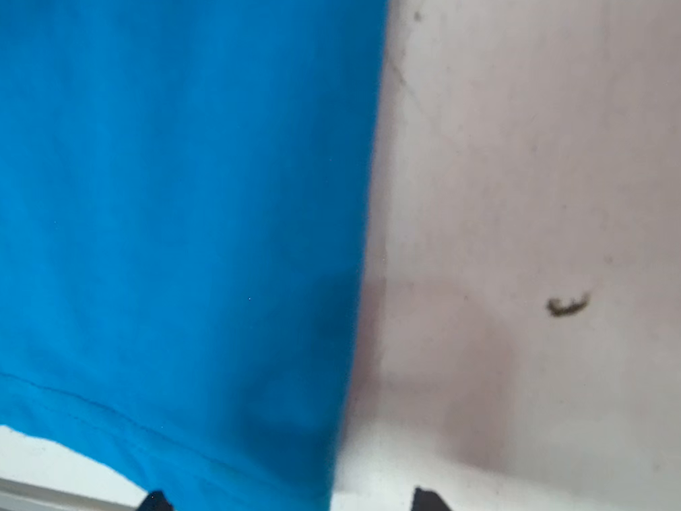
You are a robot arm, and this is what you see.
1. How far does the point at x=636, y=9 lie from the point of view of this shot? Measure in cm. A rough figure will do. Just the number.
7
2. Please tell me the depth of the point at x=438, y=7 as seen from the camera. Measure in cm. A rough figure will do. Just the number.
8
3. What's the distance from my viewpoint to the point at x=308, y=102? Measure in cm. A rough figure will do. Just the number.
8
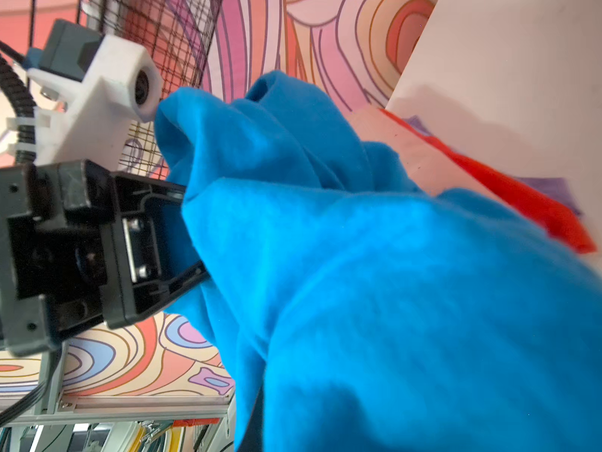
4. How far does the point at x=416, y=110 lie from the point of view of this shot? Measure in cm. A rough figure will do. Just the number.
35
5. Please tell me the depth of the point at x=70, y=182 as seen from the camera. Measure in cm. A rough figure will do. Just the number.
11
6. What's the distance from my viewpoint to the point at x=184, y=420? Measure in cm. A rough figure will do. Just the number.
62
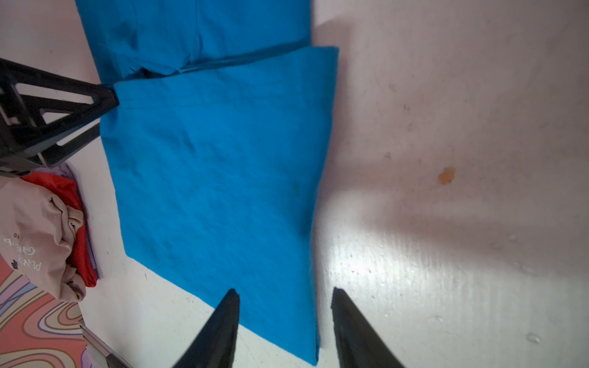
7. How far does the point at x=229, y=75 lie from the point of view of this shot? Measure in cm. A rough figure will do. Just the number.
12
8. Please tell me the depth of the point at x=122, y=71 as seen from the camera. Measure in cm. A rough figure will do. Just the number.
18
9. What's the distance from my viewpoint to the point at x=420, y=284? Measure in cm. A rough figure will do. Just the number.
11
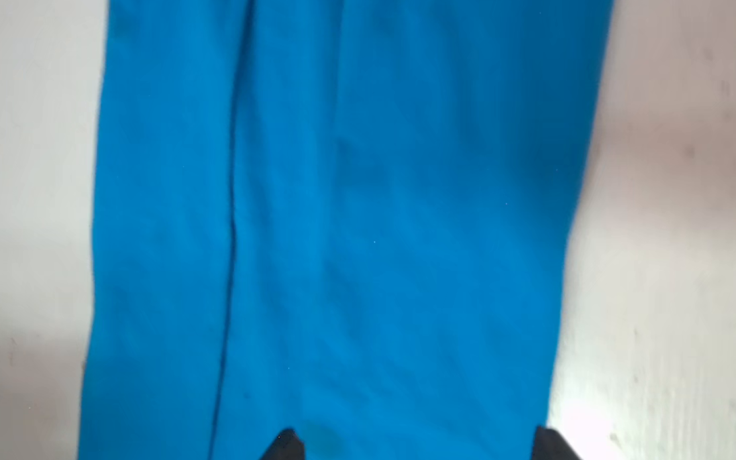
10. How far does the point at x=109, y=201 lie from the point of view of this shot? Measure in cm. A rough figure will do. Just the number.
26
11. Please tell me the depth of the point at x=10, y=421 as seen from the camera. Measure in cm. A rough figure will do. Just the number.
34
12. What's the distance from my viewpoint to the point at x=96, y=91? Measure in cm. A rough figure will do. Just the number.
27
